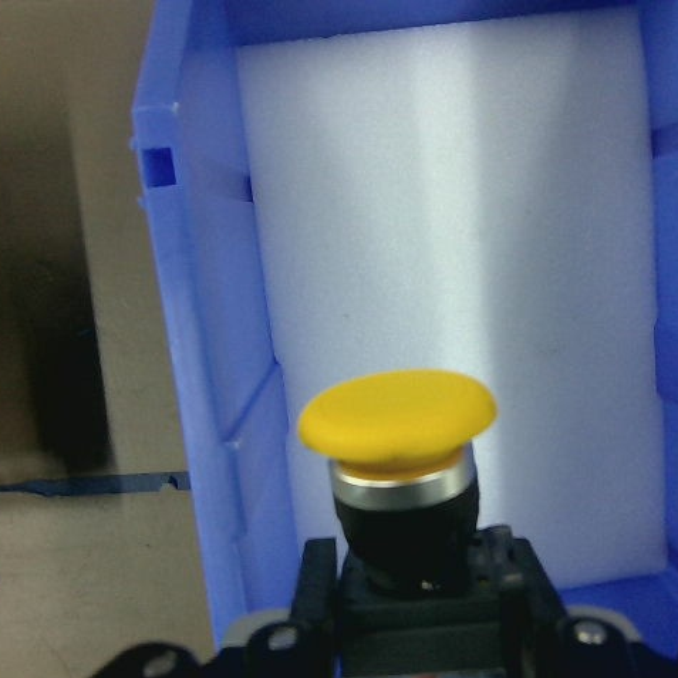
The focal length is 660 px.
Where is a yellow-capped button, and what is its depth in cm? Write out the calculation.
Pixel: (404, 420)
Opposite edges: (300, 434), (495, 410)
Size in pixels = sqrt((495 - 300)**2 + (434 - 410)**2) = 196 px
True size ~ 4.4 cm
Distance from the camera = focal length * true size / size in pixels = 660 * 4.4 / 196 = 14.8 cm
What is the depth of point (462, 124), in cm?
28.5
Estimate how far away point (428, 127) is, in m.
0.285
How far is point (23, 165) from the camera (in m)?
0.314
